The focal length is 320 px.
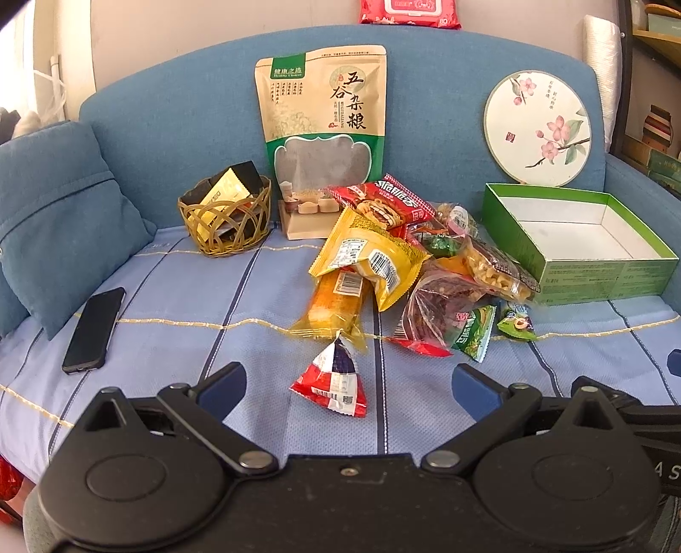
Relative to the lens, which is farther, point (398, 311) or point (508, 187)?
point (508, 187)

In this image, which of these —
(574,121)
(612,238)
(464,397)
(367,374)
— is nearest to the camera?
(464,397)

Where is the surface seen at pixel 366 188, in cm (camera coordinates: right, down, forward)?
(2.2, -12.8, 37.8)

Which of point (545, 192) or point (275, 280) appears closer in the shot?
point (275, 280)

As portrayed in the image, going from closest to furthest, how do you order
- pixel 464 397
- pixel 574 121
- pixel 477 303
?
pixel 464 397 < pixel 477 303 < pixel 574 121

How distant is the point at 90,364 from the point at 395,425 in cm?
31.8

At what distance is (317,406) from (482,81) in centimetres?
51.5

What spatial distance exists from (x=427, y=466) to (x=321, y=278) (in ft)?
0.870

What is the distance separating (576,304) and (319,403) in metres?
0.327

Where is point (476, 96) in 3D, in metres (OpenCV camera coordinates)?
(0.201, -0.310, 0.404)

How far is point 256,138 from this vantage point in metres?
0.448

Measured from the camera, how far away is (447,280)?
0.881 feet

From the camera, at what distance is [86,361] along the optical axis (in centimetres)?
25.3

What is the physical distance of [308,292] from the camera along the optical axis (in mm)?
356

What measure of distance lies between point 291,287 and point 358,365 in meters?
0.134

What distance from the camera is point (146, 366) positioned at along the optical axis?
264 millimetres

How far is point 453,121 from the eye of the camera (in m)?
0.424

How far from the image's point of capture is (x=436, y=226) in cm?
40.0

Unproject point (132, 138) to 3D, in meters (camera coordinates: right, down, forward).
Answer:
(-0.403, -0.285, 0.438)

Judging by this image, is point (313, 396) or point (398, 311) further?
point (398, 311)

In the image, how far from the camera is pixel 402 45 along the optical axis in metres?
0.385

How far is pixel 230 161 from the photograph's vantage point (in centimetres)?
46.5

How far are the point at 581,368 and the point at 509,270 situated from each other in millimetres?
128
